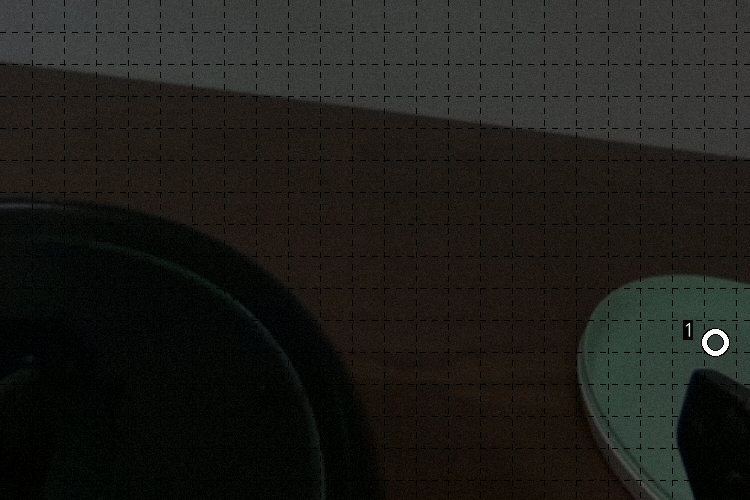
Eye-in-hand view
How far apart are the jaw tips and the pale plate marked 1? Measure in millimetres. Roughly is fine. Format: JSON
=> {"answer_mm": 337}
